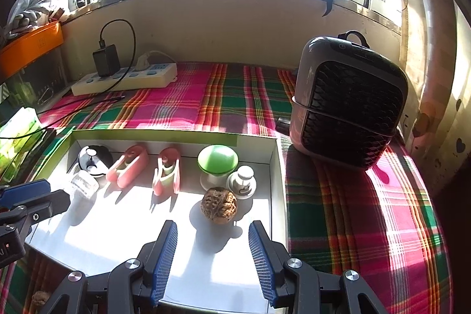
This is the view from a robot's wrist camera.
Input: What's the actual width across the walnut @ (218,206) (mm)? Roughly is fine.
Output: ~28 millimetres
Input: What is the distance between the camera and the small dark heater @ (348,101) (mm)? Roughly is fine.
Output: ~139 millimetres
